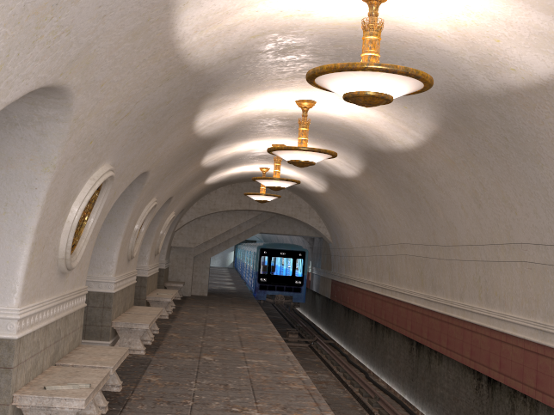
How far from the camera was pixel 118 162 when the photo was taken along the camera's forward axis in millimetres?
8559

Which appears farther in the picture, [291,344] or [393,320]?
[291,344]

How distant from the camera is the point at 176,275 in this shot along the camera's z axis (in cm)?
2650

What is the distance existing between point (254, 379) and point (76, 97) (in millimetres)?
6457

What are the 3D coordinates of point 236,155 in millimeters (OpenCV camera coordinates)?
(-891, -1151, 16954)

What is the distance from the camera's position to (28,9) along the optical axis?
12.1ft

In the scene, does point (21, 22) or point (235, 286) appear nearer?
point (21, 22)

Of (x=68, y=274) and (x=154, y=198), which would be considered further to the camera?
(x=154, y=198)

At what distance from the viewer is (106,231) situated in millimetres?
12314

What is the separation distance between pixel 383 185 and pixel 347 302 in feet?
28.2

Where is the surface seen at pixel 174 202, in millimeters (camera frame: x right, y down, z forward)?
(-2480, -126, 18380)

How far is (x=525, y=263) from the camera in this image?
379 inches

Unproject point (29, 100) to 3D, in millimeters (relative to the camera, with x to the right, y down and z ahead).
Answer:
(-1779, -768, 5455)

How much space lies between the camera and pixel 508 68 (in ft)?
22.7

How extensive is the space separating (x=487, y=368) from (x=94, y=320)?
6.11 meters

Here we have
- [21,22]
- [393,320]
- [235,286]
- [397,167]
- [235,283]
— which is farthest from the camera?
[235,283]

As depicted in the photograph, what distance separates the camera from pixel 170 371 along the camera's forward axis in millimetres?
11059

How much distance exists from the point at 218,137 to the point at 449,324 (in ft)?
16.4

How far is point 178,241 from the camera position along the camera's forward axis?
25822mm

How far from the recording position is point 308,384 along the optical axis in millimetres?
10847

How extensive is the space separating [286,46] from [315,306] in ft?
77.2

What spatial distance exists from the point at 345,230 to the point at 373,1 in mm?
16179

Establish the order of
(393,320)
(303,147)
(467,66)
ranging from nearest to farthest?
(467,66) → (303,147) → (393,320)
